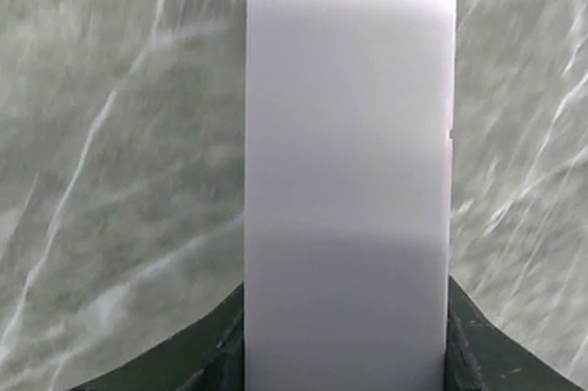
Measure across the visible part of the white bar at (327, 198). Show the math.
Actual size: about 3.0 cm
Edge pixels: (246, 197), (449, 200)
Size in the image = sqrt((449 - 246)^2 + (200 - 197)^2) = 203 px
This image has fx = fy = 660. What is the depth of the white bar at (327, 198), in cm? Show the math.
Depth = focal length * actual size / size in the image = 660 * 3.0 / 203 = 9.8 cm
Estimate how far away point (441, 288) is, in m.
0.10
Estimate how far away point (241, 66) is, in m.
0.24
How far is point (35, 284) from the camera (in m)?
0.22
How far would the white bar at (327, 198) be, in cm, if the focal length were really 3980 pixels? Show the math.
Depth = focal length * actual size / size in the image = 3980 * 3.0 / 203 = 58.8 cm
